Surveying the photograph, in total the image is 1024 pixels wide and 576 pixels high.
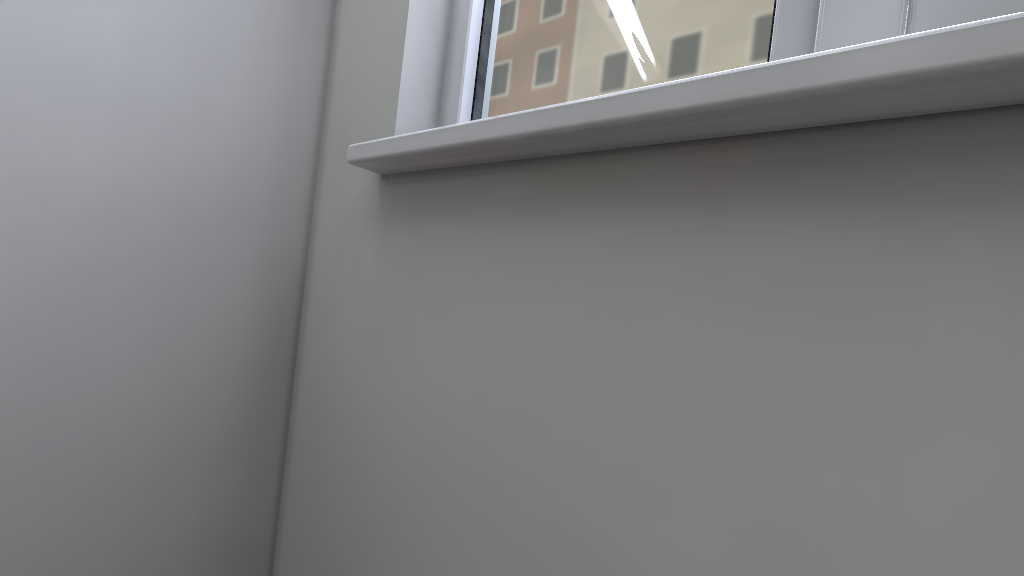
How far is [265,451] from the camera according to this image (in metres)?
0.75

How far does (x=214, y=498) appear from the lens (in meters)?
0.69

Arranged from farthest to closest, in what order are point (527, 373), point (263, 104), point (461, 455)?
point (263, 104) > point (461, 455) > point (527, 373)

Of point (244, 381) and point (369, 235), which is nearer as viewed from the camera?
point (369, 235)

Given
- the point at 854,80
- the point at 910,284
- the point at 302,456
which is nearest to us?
the point at 854,80

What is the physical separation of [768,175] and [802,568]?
310 millimetres

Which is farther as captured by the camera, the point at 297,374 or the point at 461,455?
the point at 297,374

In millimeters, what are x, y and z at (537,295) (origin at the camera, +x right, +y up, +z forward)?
(29, -9, 462)

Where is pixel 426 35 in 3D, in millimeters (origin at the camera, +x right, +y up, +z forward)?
(-143, 421, 669)

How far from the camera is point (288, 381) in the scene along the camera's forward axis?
0.77 meters

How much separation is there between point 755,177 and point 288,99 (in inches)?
29.82

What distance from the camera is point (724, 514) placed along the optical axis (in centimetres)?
33.9

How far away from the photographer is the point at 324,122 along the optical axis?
2.523 ft

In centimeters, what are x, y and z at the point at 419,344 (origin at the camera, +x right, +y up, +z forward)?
(-13.2, -8.1, 57.4)

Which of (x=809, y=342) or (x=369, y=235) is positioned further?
(x=369, y=235)

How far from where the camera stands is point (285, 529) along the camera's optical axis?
30.04 inches

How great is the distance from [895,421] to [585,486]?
0.850 feet

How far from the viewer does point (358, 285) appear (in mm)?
671

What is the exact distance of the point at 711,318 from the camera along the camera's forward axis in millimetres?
354

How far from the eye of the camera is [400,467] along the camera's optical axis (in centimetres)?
58.2

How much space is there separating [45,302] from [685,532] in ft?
2.60

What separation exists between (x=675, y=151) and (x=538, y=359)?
0.26 meters

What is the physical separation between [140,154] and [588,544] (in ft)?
2.54
